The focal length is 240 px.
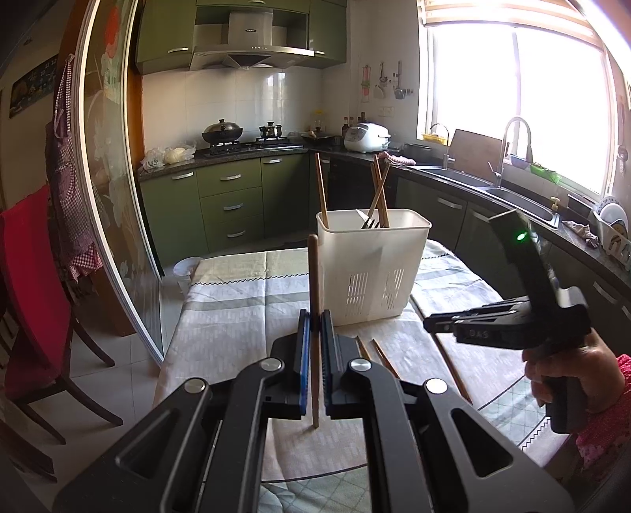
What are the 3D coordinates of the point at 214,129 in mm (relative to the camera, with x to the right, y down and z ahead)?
(-734, -955, 1504)

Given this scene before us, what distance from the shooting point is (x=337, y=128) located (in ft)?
6.710

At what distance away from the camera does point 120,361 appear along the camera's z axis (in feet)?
3.084

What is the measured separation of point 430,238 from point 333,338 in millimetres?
1127

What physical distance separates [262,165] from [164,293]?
1.152m

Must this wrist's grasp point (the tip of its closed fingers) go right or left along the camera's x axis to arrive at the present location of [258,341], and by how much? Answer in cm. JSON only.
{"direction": "left", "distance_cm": 7.8}

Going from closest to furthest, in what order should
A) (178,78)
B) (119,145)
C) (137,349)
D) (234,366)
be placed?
1. (234,366)
2. (119,145)
3. (137,349)
4. (178,78)

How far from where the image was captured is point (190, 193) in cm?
146.9

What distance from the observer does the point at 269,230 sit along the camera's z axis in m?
1.960

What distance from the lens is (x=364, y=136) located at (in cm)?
146.0

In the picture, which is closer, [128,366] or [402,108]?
[128,366]

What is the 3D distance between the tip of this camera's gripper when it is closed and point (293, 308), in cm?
26.4

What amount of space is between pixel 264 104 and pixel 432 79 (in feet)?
4.861

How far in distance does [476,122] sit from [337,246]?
164.0 cm

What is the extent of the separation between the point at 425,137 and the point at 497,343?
1.747 m

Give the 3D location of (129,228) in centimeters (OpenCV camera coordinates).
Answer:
(-96.4, -15.9, 100.1)

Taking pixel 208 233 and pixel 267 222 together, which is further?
pixel 267 222

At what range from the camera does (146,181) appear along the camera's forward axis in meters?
1.249

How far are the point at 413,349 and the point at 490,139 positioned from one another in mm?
1436

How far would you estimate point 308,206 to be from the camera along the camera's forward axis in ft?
6.694

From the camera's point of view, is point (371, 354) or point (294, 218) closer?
point (371, 354)

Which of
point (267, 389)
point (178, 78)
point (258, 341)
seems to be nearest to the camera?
point (267, 389)

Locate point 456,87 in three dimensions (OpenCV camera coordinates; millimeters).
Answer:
(1006, -1205, 1172)

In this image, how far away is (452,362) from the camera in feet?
0.924

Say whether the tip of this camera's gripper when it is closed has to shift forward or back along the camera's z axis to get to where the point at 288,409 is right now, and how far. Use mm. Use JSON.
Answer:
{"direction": "back", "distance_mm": 65}

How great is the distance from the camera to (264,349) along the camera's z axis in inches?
12.39

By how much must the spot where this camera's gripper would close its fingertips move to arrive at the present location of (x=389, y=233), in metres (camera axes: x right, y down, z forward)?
(0.090, -0.065, 0.147)
